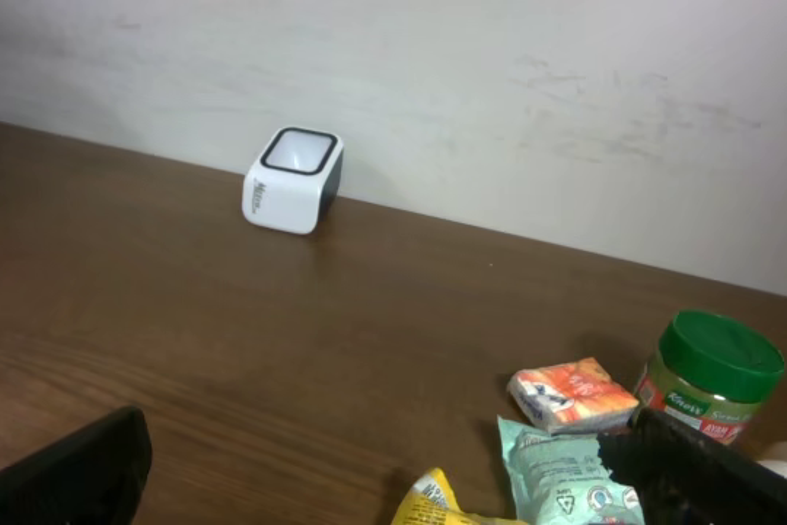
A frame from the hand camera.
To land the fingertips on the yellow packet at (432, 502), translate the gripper one inch to the right, five inches down and four inches forward.
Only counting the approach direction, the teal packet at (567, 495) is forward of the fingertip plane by four inches.
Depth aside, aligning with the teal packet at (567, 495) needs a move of four inches to the right and six inches down.
